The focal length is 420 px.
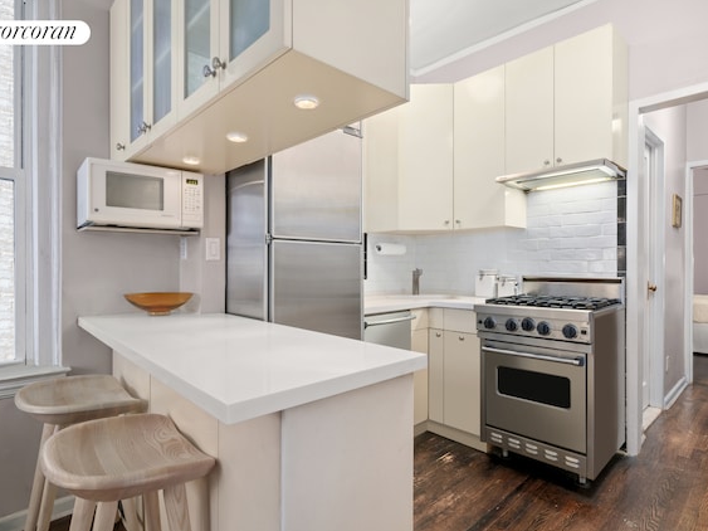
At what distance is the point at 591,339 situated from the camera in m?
2.16

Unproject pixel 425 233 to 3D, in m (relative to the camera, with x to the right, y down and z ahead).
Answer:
(0.60, -0.27, 3.48)

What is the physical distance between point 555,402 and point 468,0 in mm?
2599

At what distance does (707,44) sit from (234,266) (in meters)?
2.89

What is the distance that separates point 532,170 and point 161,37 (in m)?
2.17

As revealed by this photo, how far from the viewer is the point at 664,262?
3.33 metres

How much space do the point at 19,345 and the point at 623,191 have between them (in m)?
3.44

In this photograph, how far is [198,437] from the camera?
1.16 metres

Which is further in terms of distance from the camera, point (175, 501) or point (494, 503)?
point (494, 503)

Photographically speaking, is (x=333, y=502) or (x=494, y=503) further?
(x=494, y=503)

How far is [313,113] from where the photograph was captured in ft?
4.52

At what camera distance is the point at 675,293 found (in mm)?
3714

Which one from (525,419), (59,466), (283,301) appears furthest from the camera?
(525,419)

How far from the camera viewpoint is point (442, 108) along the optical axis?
10.3 feet

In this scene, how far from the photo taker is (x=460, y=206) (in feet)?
10.0

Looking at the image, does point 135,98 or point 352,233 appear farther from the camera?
point 352,233

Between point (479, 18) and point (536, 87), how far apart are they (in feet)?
2.50

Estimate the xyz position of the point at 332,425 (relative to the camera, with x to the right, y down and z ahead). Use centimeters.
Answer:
(-5, 37, 96)

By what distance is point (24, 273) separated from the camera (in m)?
1.98

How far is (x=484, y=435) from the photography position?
2.56 metres

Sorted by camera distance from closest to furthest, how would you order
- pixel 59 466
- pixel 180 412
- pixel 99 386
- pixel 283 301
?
pixel 59 466 < pixel 180 412 < pixel 99 386 < pixel 283 301

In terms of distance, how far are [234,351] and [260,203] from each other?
0.98 metres

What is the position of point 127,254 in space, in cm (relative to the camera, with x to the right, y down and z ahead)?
(-115, -5, 213)
